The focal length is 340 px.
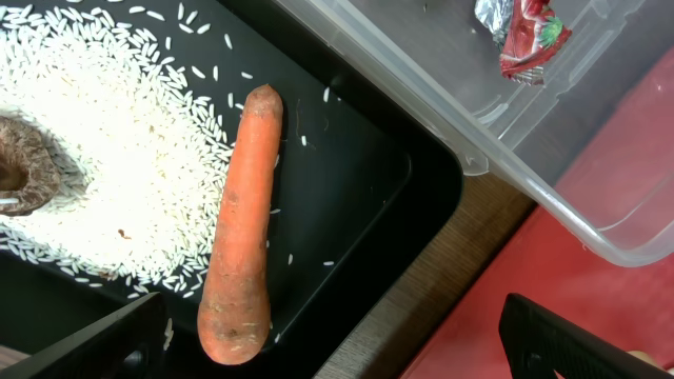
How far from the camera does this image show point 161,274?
7.56 inches

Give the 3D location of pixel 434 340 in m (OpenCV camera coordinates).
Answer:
(0.071, 0.110, 0.249)

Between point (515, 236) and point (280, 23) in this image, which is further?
point (515, 236)

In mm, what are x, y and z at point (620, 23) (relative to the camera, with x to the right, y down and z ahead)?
(157, -92, 188)

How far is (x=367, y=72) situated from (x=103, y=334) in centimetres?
12.1

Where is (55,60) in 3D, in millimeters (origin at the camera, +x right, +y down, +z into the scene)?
(-124, -57, 149)

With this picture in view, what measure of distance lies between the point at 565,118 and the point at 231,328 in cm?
22.1

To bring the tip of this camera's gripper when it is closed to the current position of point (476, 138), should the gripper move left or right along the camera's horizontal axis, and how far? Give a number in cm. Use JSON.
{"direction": "right", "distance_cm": 3.6}

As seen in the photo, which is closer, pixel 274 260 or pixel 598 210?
pixel 274 260

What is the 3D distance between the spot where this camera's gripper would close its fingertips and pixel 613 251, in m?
0.090

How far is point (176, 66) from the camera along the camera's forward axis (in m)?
0.159

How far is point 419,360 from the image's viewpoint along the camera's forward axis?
25.4 centimetres

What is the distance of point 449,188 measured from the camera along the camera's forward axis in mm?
168

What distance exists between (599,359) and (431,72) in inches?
6.02

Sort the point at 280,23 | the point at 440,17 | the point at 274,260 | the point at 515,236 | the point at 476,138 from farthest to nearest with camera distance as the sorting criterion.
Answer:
the point at 515,236 → the point at 274,260 → the point at 440,17 → the point at 280,23 → the point at 476,138

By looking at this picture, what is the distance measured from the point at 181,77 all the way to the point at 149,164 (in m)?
0.046

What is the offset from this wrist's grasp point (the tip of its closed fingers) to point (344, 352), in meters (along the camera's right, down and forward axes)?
(0.006, 0.081, 0.147)

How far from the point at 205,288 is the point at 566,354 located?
0.519 ft

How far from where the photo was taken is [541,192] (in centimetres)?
9.4

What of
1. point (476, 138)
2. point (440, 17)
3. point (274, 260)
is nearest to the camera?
point (476, 138)

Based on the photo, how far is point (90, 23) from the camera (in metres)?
0.147

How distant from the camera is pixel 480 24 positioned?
0.178 meters

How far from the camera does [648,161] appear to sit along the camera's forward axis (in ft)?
0.741

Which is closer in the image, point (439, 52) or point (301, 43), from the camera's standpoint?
point (301, 43)

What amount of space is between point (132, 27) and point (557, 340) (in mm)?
190

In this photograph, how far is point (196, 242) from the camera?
7.43 inches

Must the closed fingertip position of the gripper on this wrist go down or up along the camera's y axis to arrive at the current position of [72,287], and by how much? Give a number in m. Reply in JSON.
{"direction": "down", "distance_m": 0.020}
